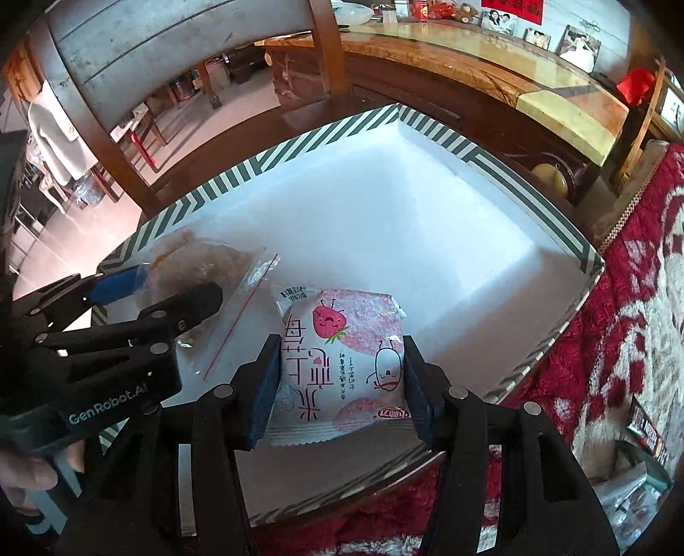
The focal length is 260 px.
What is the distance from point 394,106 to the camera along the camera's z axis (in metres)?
0.20

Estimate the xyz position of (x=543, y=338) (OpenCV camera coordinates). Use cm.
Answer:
(11.8, 3.4, 11.6)

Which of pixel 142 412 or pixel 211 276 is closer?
pixel 142 412

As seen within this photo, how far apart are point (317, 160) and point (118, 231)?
53.89 inches

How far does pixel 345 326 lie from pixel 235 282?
0.08 meters

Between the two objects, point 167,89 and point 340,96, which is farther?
point 167,89

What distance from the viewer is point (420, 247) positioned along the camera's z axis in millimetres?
163

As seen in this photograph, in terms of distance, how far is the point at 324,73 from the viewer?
0.28 metres

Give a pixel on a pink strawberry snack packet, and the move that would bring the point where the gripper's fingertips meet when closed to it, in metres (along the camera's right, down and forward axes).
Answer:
[342, 359], offset (0.001, -0.004, -0.027)

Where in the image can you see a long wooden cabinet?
(492, 73)

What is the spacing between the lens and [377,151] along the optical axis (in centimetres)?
21.6

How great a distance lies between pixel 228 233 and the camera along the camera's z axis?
0.644 ft

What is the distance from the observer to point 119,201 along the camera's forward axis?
1132mm

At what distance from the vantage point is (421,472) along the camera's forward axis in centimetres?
11.2

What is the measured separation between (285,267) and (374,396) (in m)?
0.10

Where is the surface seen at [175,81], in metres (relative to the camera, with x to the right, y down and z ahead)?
(-1.598, -1.944, 1.647)

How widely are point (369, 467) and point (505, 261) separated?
0.14 m

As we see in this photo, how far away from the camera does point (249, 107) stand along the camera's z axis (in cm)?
130.4

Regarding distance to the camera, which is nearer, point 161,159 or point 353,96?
point 353,96
